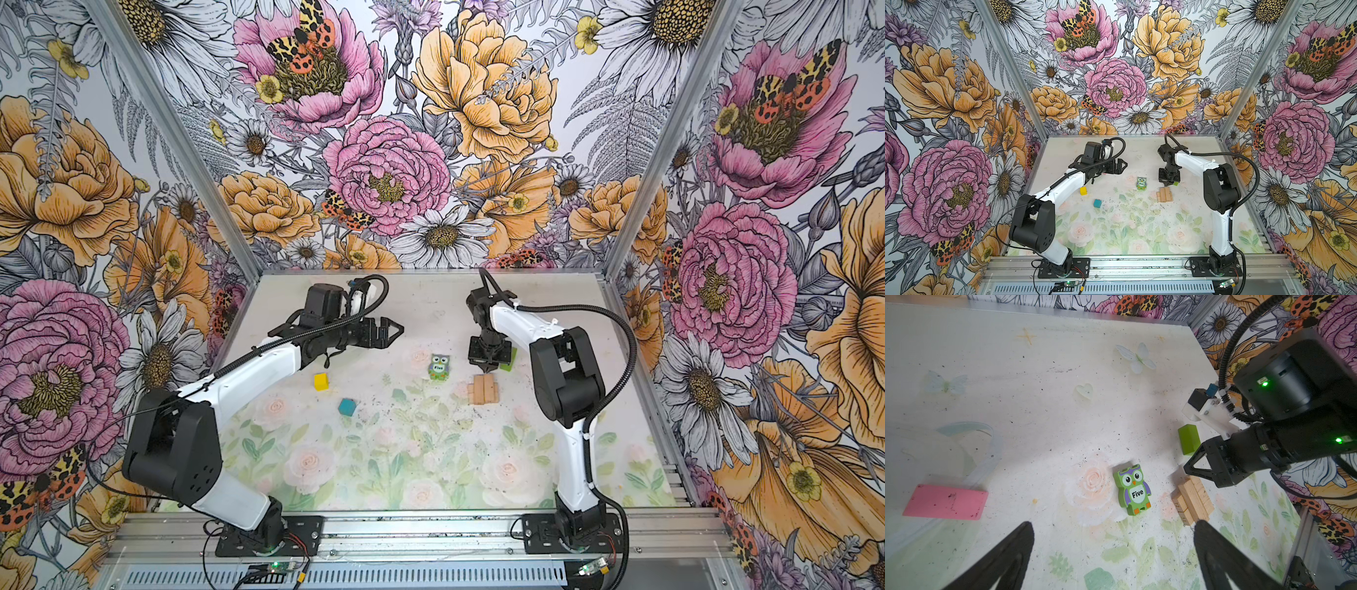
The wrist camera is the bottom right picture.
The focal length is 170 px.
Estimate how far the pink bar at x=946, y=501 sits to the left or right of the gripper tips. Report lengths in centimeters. Left 18 cm.
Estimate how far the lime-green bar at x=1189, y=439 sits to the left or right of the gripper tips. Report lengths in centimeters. Right 17 cm.
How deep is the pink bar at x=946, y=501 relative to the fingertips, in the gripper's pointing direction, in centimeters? Roughly 7 cm.
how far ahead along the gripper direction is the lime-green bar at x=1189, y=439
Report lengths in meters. Roughly 0.26 m.
